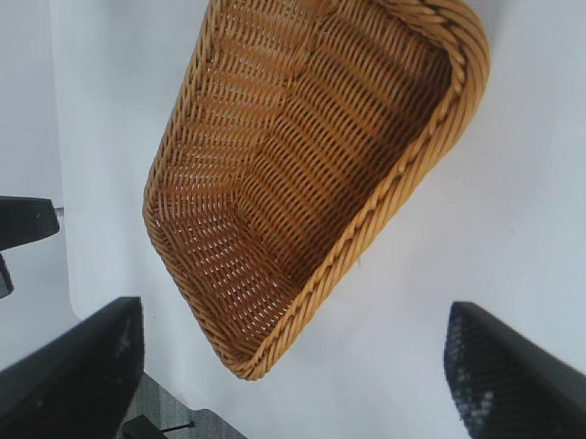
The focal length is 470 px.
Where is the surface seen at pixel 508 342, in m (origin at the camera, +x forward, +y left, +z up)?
(0.096, -0.043, -0.027)

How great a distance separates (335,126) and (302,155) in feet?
0.12

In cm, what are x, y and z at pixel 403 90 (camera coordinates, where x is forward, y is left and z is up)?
(30.5, -6.9, 7.7)

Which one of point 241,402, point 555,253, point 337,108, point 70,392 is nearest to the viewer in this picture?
point 70,392

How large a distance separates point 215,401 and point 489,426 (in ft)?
1.46

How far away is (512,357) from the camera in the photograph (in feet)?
0.30

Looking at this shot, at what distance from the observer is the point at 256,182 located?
1.326ft

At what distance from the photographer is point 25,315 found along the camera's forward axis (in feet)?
2.52

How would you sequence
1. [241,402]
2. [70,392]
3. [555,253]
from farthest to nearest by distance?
[241,402], [555,253], [70,392]

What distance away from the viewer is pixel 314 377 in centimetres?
38.5

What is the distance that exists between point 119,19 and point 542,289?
498 millimetres

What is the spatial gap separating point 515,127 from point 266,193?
0.660ft

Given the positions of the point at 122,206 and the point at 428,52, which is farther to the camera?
the point at 122,206

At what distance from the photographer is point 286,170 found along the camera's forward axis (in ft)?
1.25

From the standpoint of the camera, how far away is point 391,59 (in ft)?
1.01

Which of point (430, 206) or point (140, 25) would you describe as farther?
point (140, 25)

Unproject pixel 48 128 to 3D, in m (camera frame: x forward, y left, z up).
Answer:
(0.694, 0.362, 0.118)

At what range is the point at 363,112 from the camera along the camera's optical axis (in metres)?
0.33

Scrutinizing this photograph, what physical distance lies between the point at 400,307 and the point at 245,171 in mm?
176

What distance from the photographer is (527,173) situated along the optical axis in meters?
0.26

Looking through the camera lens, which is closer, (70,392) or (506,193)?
(70,392)

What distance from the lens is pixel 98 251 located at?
2.110ft
